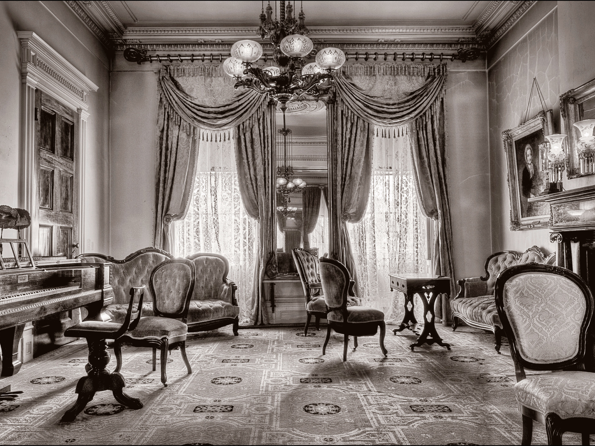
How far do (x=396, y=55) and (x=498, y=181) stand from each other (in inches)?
86.6

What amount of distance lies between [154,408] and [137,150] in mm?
4207

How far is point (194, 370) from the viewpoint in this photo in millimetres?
3888

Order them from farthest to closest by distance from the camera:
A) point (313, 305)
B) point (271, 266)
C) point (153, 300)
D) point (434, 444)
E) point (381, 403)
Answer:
point (271, 266) → point (313, 305) → point (153, 300) → point (381, 403) → point (434, 444)

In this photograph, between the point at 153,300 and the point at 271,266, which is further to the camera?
the point at 271,266

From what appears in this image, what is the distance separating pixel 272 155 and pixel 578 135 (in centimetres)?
355

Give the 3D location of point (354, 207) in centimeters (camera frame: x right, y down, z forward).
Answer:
(78, -21, 628)

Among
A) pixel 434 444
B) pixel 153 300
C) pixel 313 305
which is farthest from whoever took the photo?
pixel 313 305

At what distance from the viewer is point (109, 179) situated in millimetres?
6288

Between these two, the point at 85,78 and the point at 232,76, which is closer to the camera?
the point at 232,76

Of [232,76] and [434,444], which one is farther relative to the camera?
[232,76]

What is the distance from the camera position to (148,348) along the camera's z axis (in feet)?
15.6

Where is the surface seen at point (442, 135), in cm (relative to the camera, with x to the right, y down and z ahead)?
(200, -121, 639)

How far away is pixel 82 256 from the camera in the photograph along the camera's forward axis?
208 inches

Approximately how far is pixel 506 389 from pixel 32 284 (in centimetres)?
338

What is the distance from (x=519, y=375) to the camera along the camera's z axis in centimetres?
237

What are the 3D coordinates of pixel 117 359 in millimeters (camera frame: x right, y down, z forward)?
(-1470, 1114, 3769)

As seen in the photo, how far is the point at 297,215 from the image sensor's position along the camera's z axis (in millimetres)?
6563

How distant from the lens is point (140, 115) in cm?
636

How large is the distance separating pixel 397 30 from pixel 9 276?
5.43 metres

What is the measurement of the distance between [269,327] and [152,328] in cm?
272

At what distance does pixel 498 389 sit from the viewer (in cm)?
335

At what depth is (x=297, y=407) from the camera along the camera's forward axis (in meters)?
2.99
